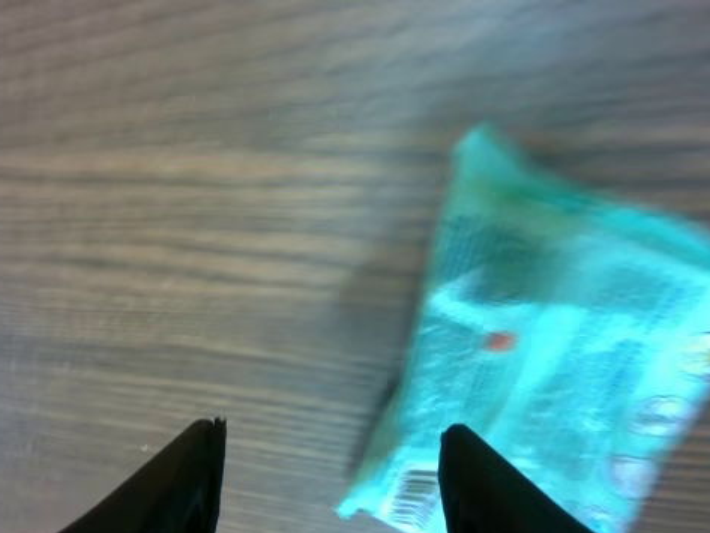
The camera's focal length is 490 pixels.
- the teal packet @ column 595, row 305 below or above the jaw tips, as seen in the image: Above.
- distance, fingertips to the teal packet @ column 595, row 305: 83mm.
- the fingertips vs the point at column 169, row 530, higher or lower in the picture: Higher.
